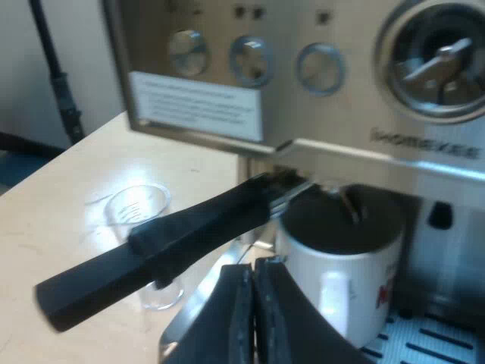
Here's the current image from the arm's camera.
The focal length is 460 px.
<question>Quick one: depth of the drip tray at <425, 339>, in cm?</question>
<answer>33.0</answer>
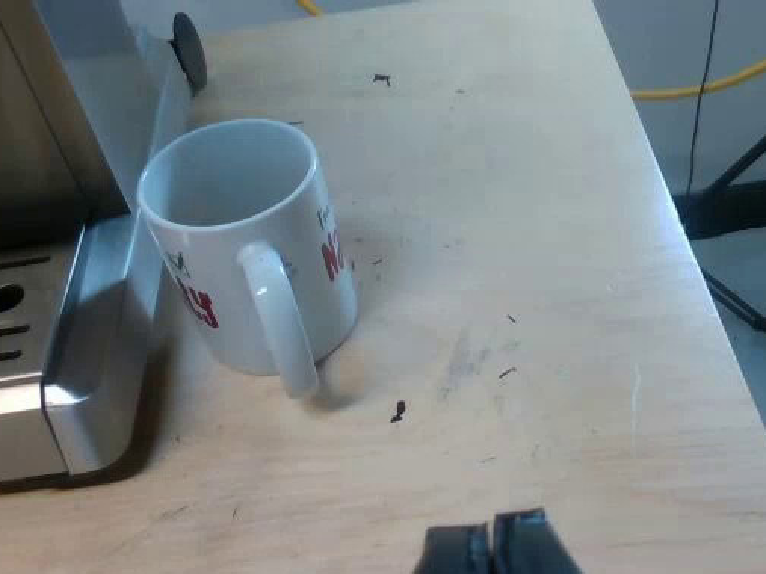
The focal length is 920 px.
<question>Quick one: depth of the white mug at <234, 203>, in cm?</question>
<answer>46.5</answer>
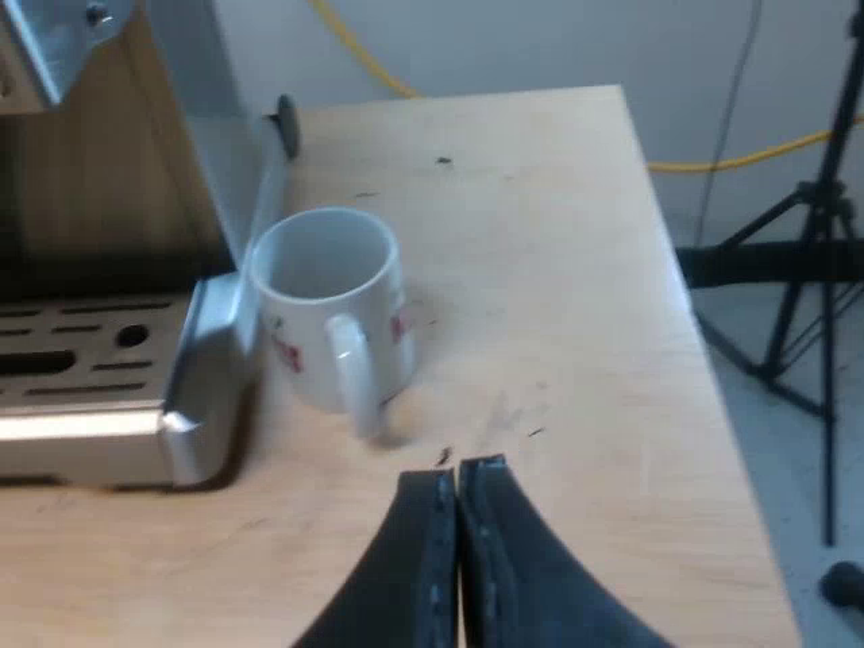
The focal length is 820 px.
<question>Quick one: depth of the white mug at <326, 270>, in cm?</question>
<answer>50.4</answer>
